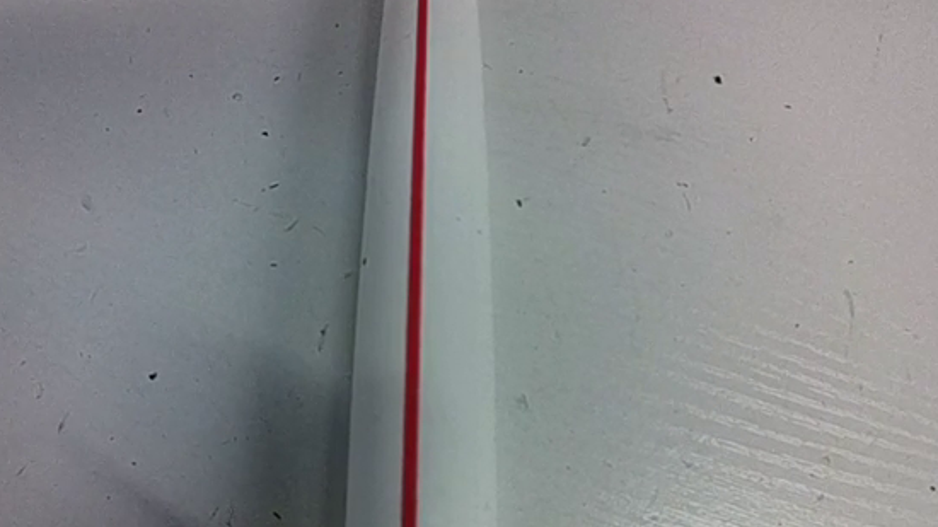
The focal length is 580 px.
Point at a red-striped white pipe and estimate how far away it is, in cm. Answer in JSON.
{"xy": [423, 463], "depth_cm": 9.5}
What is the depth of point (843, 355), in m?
0.10
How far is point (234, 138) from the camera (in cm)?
14.8
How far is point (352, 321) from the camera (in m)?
0.12
